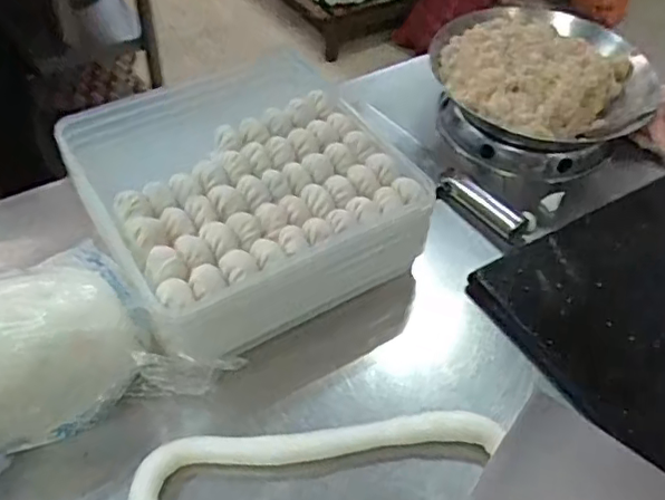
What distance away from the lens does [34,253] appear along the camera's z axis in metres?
0.78

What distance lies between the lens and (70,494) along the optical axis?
0.58 m

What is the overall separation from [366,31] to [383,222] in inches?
74.80

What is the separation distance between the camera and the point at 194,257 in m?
0.59

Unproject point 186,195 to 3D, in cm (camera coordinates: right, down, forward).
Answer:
(-14.3, -5.3, 63.5)

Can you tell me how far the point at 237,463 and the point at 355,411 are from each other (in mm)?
118

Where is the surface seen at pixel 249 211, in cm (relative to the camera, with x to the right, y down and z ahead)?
(-8.4, -3.9, 65.2)

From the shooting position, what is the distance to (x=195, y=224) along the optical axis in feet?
2.02

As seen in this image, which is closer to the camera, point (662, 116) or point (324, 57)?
point (662, 116)

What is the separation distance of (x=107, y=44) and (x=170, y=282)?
141.3cm

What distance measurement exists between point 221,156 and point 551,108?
43.3 centimetres

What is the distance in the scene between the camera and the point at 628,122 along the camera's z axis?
0.83 m

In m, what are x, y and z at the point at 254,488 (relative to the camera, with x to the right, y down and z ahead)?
(-0.066, 0.203, 0.552)

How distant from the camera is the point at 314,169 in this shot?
26.52 inches

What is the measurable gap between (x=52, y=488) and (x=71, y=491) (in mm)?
17

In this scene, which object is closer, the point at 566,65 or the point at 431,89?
the point at 566,65

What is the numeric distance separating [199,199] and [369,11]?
5.746 ft

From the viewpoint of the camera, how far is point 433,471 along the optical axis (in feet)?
1.89

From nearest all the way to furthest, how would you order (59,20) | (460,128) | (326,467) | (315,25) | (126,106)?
(326,467) < (126,106) < (460,128) < (59,20) < (315,25)

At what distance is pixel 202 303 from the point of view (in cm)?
56.3

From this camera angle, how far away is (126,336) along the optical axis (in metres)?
0.56

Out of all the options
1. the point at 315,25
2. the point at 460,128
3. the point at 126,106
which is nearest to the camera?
the point at 126,106
